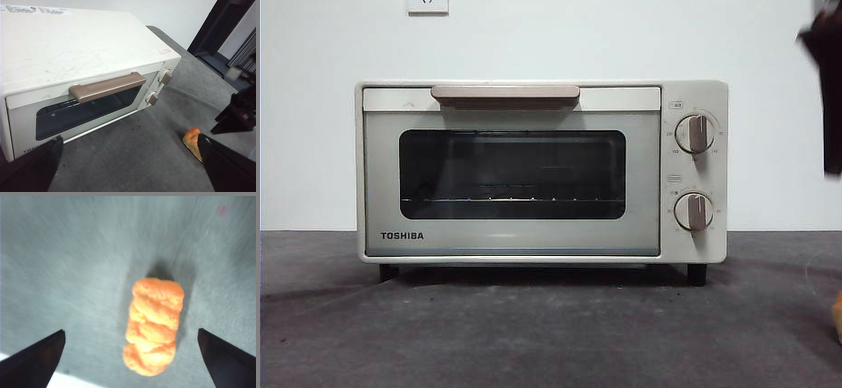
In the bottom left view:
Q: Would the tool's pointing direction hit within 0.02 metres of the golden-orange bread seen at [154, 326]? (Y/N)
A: N
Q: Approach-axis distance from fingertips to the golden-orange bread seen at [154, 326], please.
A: 0.055 metres
